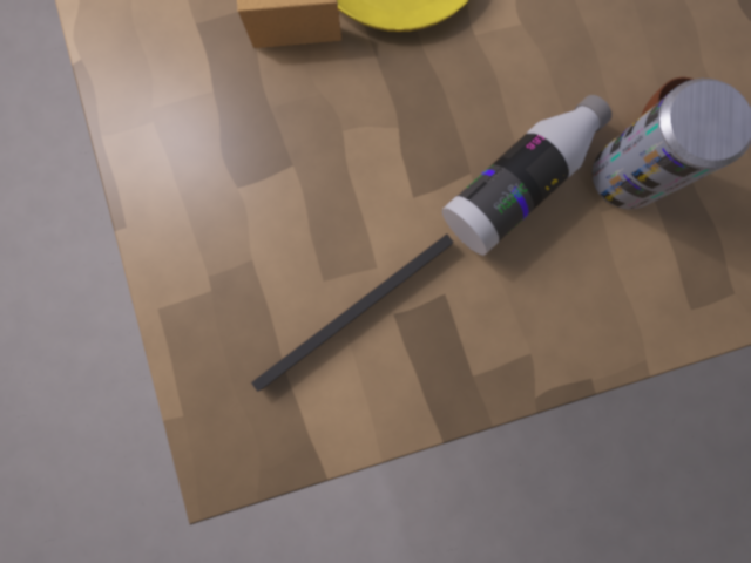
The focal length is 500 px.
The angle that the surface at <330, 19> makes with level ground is 90 deg.
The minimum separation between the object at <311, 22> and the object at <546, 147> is 190 mm.
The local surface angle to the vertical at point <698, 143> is 90 deg.
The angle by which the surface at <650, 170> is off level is 90 deg.
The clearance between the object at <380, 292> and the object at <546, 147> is 9 mm.
